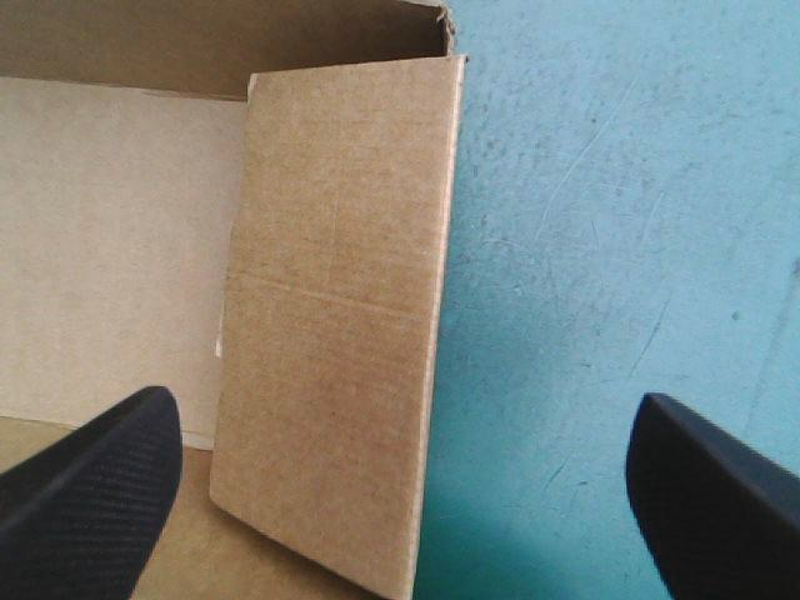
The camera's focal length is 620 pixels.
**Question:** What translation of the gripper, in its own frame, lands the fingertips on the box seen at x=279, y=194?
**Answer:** left 4.3 centimetres; up 2.2 centimetres; forward 10.7 centimetres

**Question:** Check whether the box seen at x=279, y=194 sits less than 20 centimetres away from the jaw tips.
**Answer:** yes

